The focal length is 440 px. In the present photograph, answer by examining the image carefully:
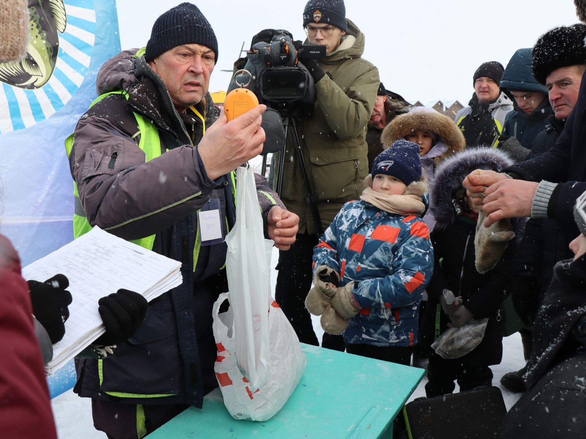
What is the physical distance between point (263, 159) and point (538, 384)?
213 centimetres

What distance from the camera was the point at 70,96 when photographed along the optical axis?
2.60m

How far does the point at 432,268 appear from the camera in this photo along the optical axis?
85.6 inches

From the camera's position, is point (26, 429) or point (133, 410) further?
point (133, 410)

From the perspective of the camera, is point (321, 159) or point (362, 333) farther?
point (321, 159)

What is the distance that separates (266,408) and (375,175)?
149cm

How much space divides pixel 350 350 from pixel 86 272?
1606 mm

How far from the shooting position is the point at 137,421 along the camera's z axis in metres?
1.44

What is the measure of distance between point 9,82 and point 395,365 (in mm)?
2428

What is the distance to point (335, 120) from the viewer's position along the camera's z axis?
101 inches

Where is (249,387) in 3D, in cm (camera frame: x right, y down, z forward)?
(-12, 47, 126)

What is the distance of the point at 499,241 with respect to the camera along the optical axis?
6.13 ft

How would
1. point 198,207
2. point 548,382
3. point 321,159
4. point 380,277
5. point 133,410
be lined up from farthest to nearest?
point 321,159 → point 380,277 → point 133,410 → point 198,207 → point 548,382

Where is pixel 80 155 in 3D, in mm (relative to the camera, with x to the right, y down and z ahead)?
(-620, -186, 1300)

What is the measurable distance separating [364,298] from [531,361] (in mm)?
1152

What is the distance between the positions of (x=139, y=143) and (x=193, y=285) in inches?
19.0

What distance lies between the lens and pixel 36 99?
2.48 metres

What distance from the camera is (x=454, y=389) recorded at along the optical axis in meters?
2.60

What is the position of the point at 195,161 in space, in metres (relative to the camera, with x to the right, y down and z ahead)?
(-0.25, -0.15, 1.15)

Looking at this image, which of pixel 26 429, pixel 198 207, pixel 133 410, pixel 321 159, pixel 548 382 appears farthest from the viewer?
pixel 321 159

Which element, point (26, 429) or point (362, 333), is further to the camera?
point (362, 333)

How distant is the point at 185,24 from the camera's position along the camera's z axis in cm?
160

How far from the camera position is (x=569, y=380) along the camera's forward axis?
82 centimetres
